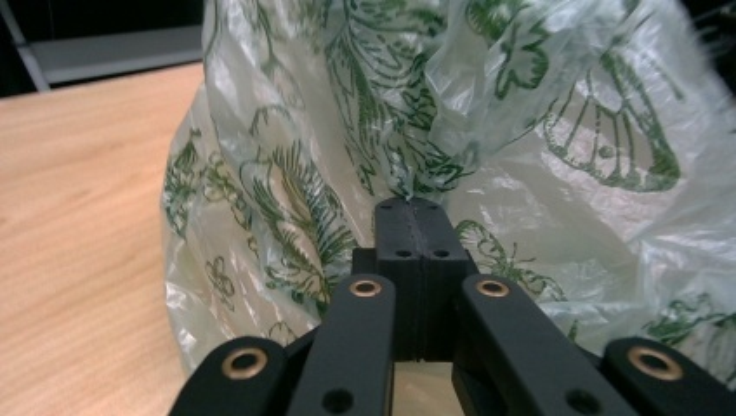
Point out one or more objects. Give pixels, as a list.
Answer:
- printed film [519,129]

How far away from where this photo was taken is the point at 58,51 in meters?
1.441

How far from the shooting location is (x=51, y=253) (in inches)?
9.08

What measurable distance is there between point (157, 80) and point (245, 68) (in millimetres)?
421

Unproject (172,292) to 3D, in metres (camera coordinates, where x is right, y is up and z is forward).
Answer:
(-0.089, -0.038, 0.171)

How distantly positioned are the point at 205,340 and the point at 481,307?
0.463ft

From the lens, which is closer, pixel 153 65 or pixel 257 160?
pixel 257 160

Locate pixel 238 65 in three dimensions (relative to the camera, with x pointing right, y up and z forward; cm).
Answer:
(-4.4, 4.8, 12.7)

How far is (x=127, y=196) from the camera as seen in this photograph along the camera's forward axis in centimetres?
27.9

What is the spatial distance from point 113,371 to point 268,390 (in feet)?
0.570

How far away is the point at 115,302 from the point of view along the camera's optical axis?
0.207 metres

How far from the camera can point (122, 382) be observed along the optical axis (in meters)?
0.175

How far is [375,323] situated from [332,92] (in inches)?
2.92

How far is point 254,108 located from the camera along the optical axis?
4.97 inches

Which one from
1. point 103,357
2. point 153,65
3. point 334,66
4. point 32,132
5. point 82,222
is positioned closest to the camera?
point 334,66

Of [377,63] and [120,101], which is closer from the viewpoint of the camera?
[377,63]

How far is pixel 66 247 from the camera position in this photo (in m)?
0.236

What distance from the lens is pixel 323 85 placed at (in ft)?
0.369
